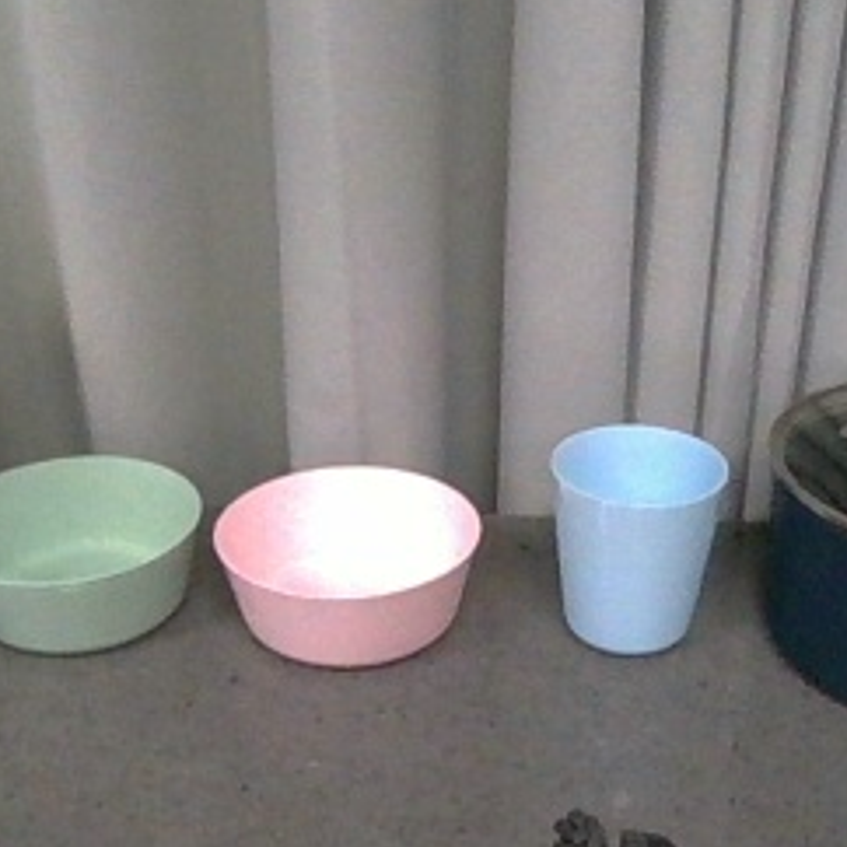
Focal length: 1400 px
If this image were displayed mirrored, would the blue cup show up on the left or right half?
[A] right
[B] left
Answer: [B] left
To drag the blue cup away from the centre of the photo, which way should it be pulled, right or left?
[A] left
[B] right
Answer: [B] right
